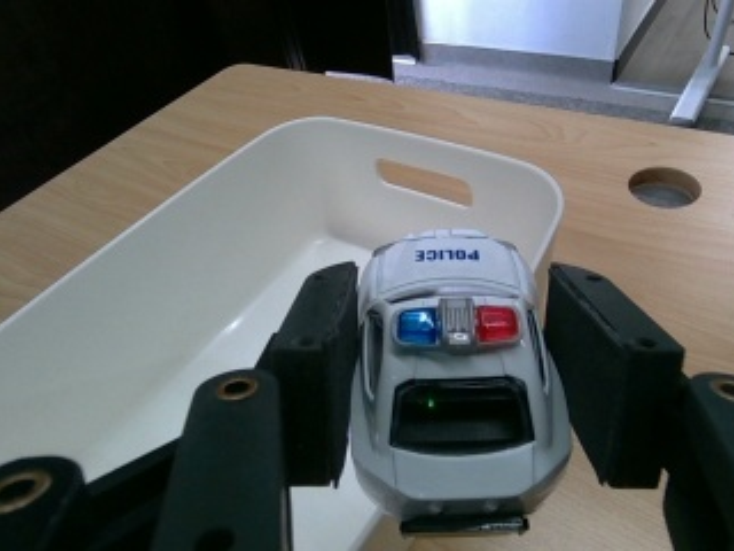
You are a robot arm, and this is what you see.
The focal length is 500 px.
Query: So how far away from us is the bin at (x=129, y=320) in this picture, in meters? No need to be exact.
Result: ~0.29 meters.
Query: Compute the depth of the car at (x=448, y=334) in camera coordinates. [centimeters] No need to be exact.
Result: ~8 centimeters.
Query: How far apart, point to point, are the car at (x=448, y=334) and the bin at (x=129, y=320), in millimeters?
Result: ~259 millimeters.
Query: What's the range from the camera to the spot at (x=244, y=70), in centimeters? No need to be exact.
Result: ~65 centimeters.
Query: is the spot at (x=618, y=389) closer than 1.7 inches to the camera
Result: Nope.
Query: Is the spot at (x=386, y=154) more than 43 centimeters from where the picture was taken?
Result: Nope.
